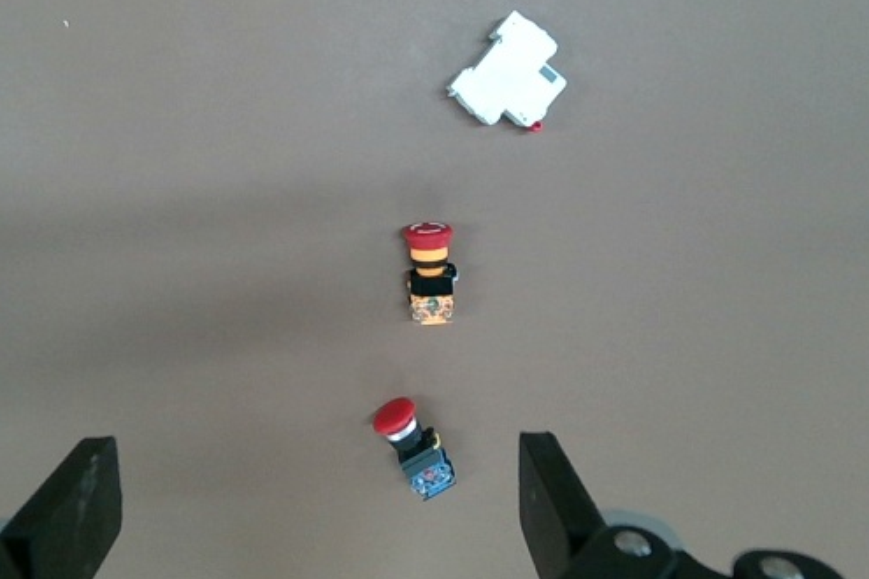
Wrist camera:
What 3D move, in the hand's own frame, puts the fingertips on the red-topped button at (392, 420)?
3.7 cm right, 16.3 cm down, 36.9 cm forward
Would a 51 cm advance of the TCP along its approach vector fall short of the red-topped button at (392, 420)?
No
